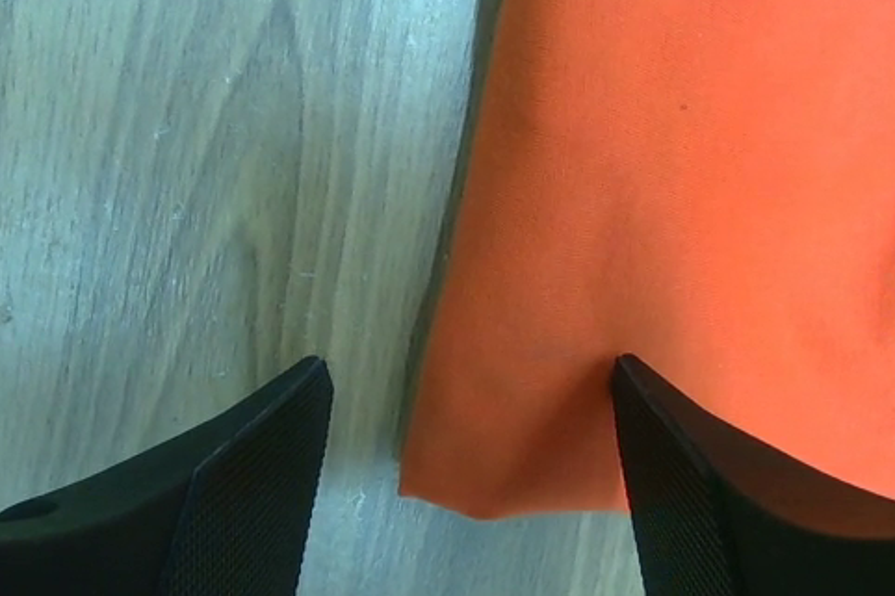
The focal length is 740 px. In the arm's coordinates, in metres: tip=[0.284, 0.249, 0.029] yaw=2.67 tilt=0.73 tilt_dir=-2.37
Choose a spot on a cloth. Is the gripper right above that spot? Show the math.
Cloth: pixel (777, 166)
Spot straight below the gripper: (468, 373)
Error right in the picture ≈ 0.065 m
Error up in the picture ≈ 0.041 m
Picture right, in the arm's axes = (cos(yaw), sin(yaw)) = (cos(2.67), sin(2.67)) = (-0.891, 0.454)
Picture up, in the arm's axes = (-sin(yaw), cos(yaw)) = (-0.454, -0.891)
Move = error right × picture right + error up × picture up = 0.065 × (-0.891, 0.454) + 0.041 × (-0.454, -0.891) = (-0.077, -0.007) m
Target = tip + move = (0.284, 0.249) + (-0.077, -0.007) = (0.207, 0.242) m
Length of the move = √((-0.077)² + (-0.007)²) = 0.077 m
Lined up (within 0.02 m)? 0.077 ≥ 0.02, so no
